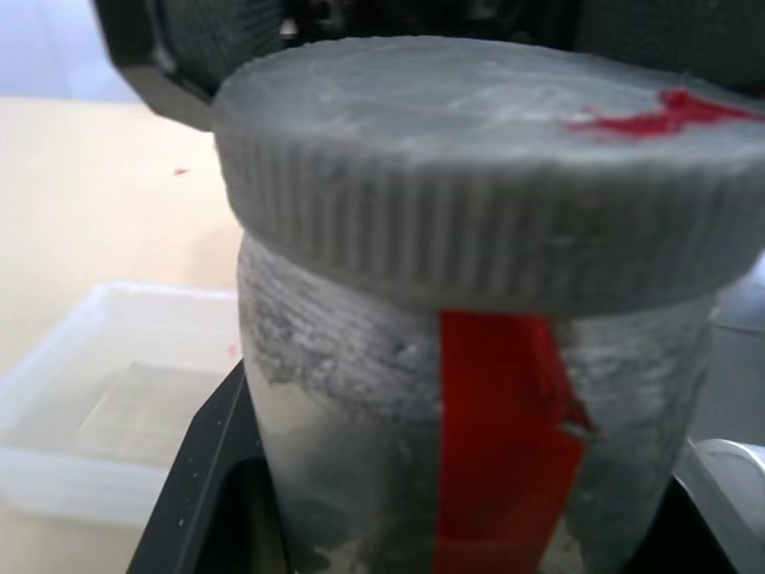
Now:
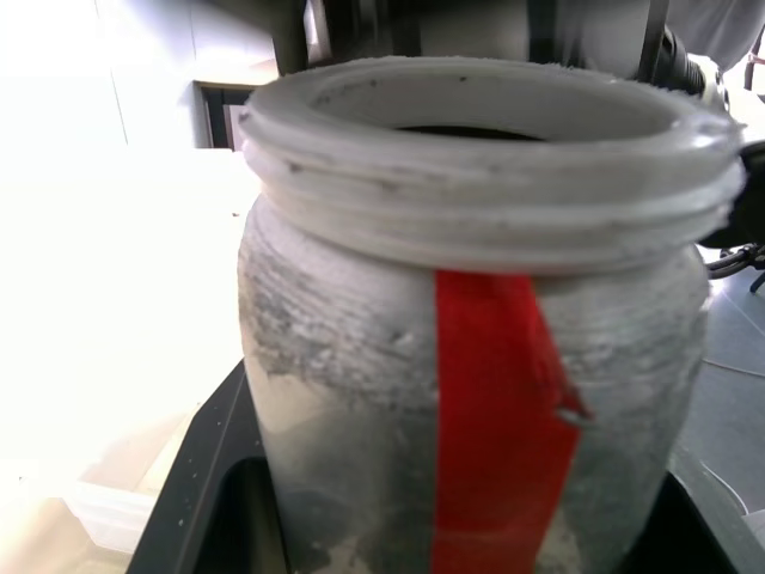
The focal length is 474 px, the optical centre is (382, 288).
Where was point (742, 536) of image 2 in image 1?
on the gripper
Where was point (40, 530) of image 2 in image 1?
out of view
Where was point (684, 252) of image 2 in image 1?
moved
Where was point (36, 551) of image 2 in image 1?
out of view
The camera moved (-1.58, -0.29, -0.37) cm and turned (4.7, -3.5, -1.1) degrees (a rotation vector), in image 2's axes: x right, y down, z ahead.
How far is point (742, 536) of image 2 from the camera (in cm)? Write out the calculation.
In image 1: it moves with the camera, so can't triangulate
Depth ≈ 5.7 cm
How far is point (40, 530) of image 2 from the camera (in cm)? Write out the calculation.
In image 1: out of view, so can't triangulate
Depth ≈ 20.7 cm
